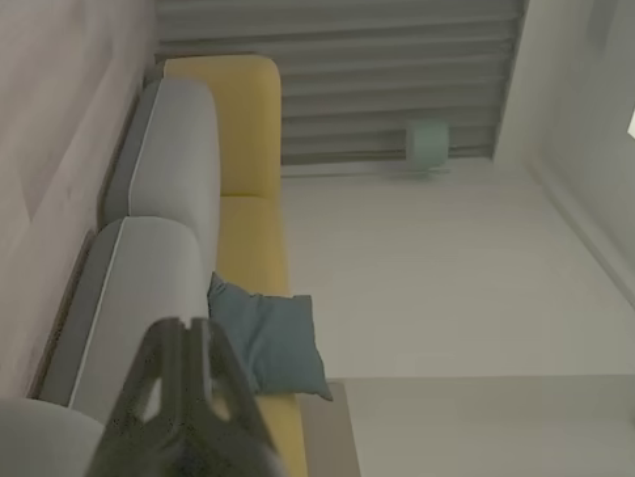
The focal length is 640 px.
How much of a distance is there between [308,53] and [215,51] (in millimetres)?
543

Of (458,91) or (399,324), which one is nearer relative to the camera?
(399,324)

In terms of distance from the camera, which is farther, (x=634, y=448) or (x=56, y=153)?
(x=634, y=448)

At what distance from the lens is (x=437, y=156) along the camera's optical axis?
13.445ft

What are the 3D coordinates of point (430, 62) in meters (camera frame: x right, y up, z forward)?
(0.644, 1.044, 4.012)

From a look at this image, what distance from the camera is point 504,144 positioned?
436.4cm

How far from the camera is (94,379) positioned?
4.285ft

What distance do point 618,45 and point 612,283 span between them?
4.261ft

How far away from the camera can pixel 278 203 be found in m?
3.177

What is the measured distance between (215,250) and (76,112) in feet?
2.372

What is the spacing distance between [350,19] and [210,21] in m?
0.795

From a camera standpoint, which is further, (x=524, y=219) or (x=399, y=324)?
(x=524, y=219)

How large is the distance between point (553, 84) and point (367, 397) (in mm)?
2437

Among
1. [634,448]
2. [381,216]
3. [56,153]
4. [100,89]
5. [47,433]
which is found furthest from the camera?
[381,216]

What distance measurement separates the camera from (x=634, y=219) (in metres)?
3.563

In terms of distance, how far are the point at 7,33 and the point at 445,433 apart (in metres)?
2.367

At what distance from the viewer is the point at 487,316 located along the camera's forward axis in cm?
312.3

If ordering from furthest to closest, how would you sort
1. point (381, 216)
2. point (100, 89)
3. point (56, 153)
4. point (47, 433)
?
point (381, 216), point (100, 89), point (56, 153), point (47, 433)

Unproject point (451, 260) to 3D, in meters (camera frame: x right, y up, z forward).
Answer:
(0.664, -0.113, 3.464)

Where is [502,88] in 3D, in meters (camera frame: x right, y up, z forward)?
(1.099, 0.914, 4.195)

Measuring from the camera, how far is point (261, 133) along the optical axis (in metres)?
3.059

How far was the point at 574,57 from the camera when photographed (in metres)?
4.078

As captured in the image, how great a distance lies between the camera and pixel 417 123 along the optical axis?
4.104 metres
